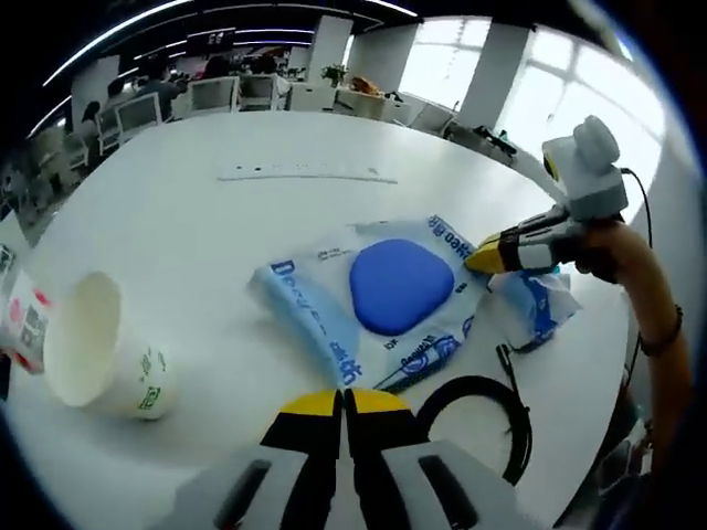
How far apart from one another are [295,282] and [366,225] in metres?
0.12

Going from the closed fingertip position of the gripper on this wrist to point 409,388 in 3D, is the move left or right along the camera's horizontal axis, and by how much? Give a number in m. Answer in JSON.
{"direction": "right", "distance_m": 0.048}

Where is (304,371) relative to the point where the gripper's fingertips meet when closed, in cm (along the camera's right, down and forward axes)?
(-3.1, 1.7, 3.3)

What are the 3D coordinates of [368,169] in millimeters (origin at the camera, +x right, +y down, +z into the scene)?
(34, -212, 416)

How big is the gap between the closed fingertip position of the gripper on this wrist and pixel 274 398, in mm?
61

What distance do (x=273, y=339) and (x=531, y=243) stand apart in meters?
0.25

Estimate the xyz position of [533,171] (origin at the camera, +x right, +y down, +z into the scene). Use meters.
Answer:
(1.821, -1.071, 1.602)

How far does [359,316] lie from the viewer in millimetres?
181

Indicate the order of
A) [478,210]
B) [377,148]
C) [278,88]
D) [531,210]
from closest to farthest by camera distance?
[478,210] < [377,148] < [531,210] < [278,88]

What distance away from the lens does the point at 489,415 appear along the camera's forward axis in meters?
0.16

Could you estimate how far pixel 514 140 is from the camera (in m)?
1.78

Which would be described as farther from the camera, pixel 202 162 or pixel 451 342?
pixel 202 162

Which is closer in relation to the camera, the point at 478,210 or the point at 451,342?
the point at 451,342

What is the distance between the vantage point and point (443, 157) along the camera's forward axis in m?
0.68

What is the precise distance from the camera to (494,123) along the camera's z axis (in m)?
1.96

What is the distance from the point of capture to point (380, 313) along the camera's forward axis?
0.18m

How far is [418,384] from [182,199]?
0.36 metres

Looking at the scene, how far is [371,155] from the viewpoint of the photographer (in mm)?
483

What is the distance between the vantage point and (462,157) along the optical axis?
79.9 cm

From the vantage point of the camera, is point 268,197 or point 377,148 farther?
point 377,148

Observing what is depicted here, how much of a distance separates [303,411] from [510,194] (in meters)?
0.90

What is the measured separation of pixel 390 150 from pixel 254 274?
52.9 centimetres

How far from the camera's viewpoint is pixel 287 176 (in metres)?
0.34

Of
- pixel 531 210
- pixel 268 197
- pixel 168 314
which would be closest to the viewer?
pixel 168 314

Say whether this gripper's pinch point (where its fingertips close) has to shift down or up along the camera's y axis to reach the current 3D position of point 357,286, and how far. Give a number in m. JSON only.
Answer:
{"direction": "up", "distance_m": 0.044}

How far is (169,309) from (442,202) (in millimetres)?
445

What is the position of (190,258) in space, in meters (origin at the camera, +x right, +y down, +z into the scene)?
(-0.161, -0.020, 0.194)
